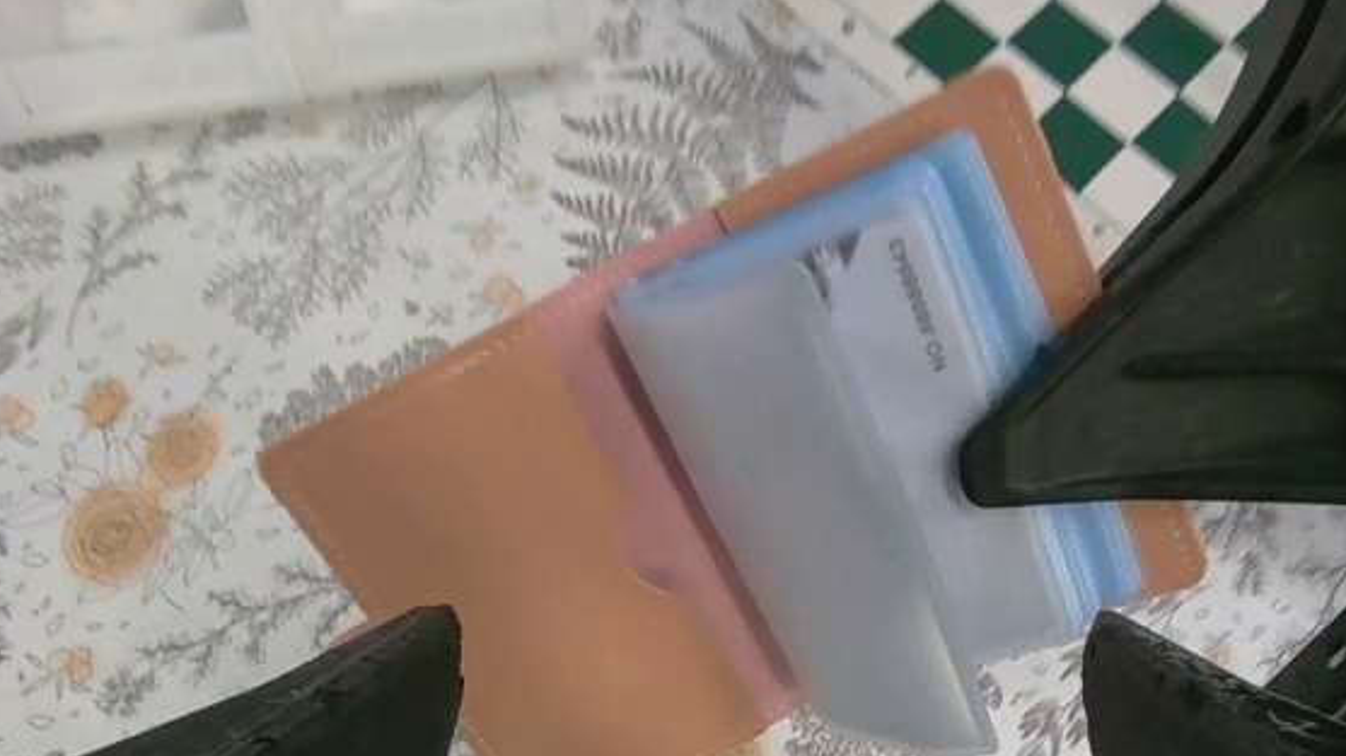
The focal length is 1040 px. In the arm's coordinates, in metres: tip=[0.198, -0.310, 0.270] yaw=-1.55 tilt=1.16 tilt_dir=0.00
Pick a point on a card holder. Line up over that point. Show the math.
Card holder: pixel (762, 406)
Going straight down, the gripper lands at: (747, 688)
Offset right in the picture ≈ 0.001 m
Offset up in the picture ≈ 0.047 m
Picture right, in the arm's axes = (cos(yaw), sin(yaw)) = (cos(-1.55), sin(-1.55)) = (0.021, -1.000)
Picture up, in the arm's axes = (-sin(yaw), cos(yaw)) = (1.000, 0.021)
Move = offset right × picture right + offset up × picture up = 0.001 × (0.021, -1.000) + 0.047 × (1.000, 0.021) = (0.047, 0.000) m
Target = tip + move = (0.198, -0.310) + (0.047, 0.000) = (0.245, -0.310) m
Length of the move = √(0.047² + 0.000²) = 0.047 m
Already lined up (within 0.02 m)? 0.047 ≥ 0.02, so no
